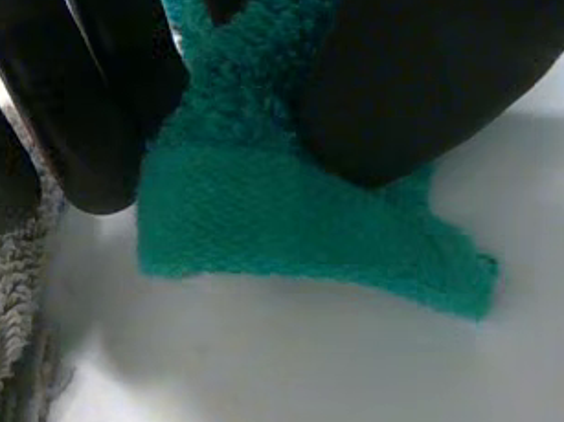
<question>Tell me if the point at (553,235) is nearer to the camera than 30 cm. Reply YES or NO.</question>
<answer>YES</answer>
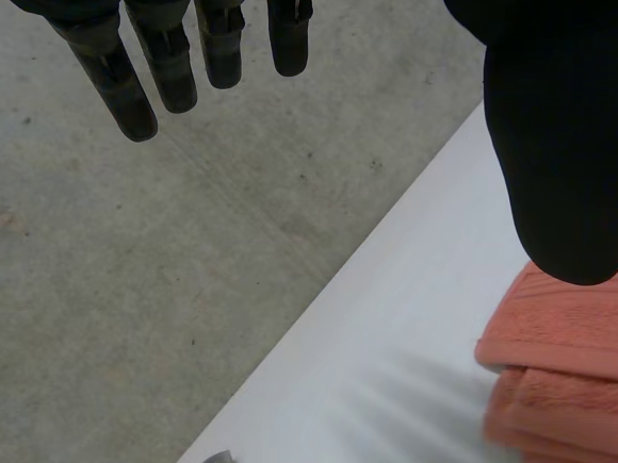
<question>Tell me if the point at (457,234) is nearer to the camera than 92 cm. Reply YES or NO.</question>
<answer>YES</answer>
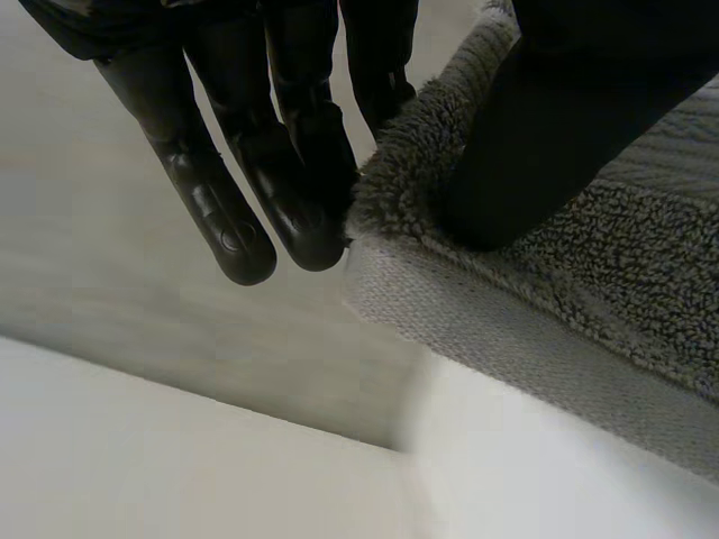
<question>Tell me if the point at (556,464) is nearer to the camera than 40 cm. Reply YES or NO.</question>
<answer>YES</answer>
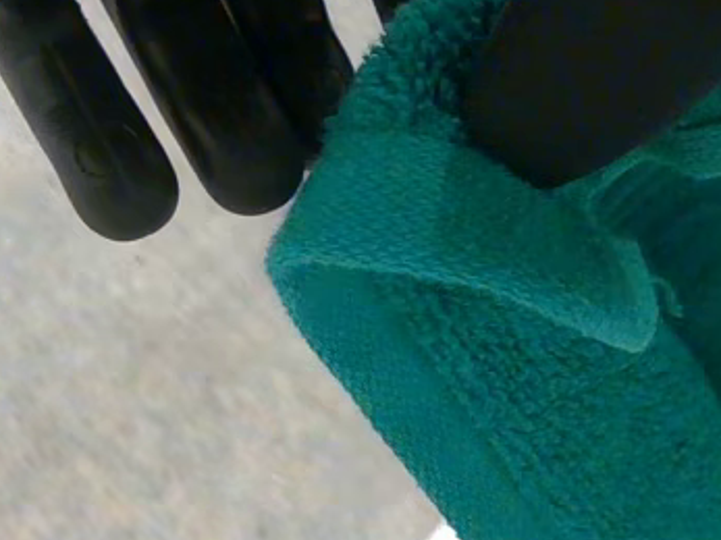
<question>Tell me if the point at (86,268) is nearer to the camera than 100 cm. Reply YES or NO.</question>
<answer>YES</answer>
